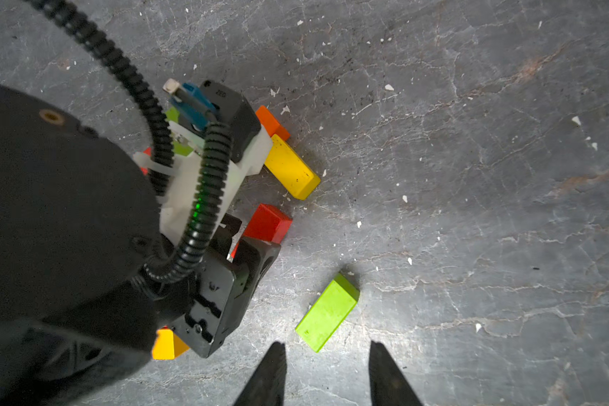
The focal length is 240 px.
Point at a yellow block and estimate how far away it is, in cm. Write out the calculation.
Location: (283, 163)
Edge pixels: (277, 178), (299, 157)
Size in the image = sqrt((299 - 277)^2 + (178 - 157)^2) = 30 px
Physical size ≈ 2.9 cm
Distance = focal length * physical size / size in the image = 240 * 2.9 / 30 = 23.2 cm
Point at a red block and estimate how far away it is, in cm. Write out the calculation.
Location: (269, 223)
Edge pixels: (252, 217), (284, 235)
Size in the image = sqrt((284 - 252)^2 + (235 - 217)^2) = 37 px
Physical size ≈ 3.6 cm
Distance = focal length * physical size / size in the image = 240 * 3.6 / 37 = 23.4 cm
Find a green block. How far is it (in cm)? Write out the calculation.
Location: (336, 302)
Edge pixels: (315, 302), (341, 323)
Size in the image = sqrt((341 - 315)^2 + (323 - 302)^2) = 33 px
Physical size ≈ 2.9 cm
Distance = focal length * physical size / size in the image = 240 * 2.9 / 33 = 21.1 cm
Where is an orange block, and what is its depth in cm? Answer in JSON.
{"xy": [267, 114], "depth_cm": 23.9}
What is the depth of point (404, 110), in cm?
23.8
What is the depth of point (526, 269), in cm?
21.2
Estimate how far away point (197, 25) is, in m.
0.294
